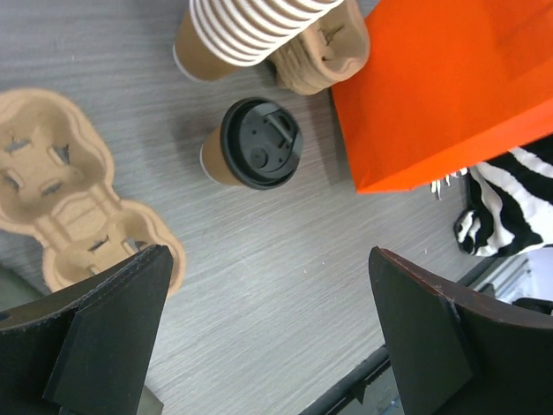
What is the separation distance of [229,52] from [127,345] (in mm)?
273

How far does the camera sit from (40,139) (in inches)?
12.21

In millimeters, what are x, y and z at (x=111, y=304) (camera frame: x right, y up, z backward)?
(-45, -27, -94)

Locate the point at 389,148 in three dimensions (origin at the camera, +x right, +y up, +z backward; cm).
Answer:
(13.8, 7.1, -42.2)

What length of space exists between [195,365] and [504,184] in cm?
64.2

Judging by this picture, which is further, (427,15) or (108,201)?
(427,15)

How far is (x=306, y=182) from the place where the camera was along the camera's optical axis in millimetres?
484

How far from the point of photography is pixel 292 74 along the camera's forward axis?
40.2 centimetres

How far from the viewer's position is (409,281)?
0.105 meters

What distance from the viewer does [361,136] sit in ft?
1.517

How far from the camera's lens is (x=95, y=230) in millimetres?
297

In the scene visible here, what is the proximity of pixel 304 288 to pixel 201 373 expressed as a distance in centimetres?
16.9

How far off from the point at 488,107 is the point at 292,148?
0.186 meters

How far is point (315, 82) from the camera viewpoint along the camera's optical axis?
39.9 cm

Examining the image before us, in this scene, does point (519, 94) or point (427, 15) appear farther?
point (427, 15)

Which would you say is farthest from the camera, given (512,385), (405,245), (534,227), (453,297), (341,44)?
(534,227)

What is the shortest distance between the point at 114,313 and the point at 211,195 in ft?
1.019

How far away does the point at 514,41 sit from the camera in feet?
0.974

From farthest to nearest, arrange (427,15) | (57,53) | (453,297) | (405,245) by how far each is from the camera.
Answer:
(405,245) → (427,15) → (57,53) → (453,297)

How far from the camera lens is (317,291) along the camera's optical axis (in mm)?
485

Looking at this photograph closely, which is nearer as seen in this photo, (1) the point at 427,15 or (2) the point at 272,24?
(2) the point at 272,24

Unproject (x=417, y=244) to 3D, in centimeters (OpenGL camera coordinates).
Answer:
(25.5, -6.6, -62.2)
